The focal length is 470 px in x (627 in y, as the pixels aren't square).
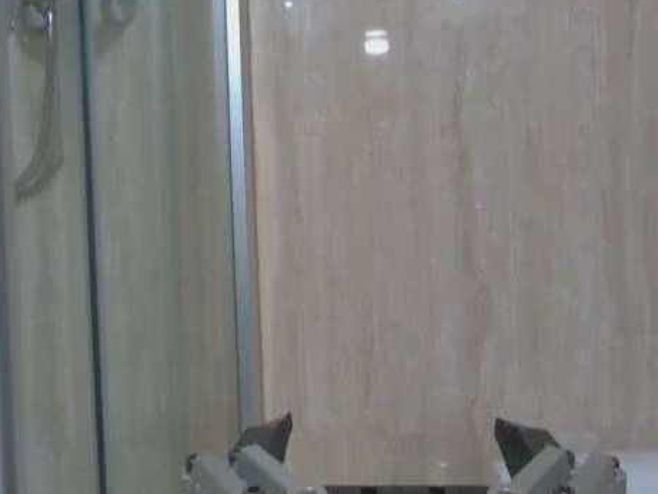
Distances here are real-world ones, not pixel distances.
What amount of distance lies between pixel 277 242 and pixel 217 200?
0.340 feet

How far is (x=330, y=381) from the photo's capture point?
0.744 meters

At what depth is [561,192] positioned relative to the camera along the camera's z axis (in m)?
0.696

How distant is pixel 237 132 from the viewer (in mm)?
747

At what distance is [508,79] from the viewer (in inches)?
28.19

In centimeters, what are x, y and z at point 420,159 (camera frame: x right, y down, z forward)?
(14.7, -10.4, 73.4)

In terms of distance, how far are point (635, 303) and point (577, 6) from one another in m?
0.362

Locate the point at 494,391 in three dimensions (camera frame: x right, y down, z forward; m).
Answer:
(0.264, 0.173, 0.702)

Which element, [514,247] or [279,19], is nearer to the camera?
[514,247]

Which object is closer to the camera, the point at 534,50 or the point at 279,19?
the point at 534,50

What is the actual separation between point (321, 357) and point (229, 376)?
145 mm

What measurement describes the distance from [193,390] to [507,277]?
0.483 m

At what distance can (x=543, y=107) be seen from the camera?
70.5 cm

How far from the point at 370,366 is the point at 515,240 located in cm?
27.5

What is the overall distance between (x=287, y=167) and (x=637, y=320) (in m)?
0.586

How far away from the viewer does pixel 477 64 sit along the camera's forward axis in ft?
2.379

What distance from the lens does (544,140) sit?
0.703 metres

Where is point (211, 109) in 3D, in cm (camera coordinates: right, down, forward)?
(-17.7, -15.7, 74.7)

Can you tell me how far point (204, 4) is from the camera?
754 mm

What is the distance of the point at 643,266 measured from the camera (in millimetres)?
673
